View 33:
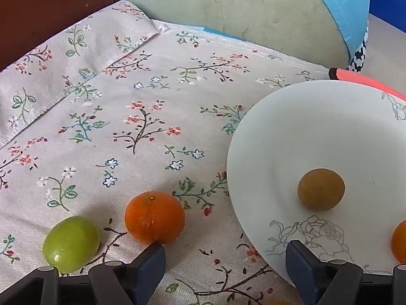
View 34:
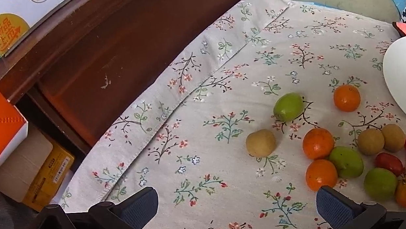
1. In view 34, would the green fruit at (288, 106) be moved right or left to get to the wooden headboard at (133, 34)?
left
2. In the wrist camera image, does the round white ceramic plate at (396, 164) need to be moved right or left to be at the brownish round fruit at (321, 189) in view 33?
left
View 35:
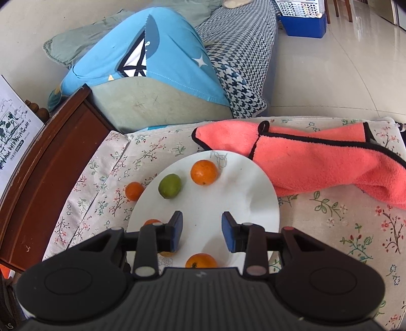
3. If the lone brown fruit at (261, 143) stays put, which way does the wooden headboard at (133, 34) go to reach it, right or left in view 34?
right
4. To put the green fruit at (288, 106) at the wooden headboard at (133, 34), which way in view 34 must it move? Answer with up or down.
up
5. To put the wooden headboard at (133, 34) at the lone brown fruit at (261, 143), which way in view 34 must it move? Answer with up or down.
down
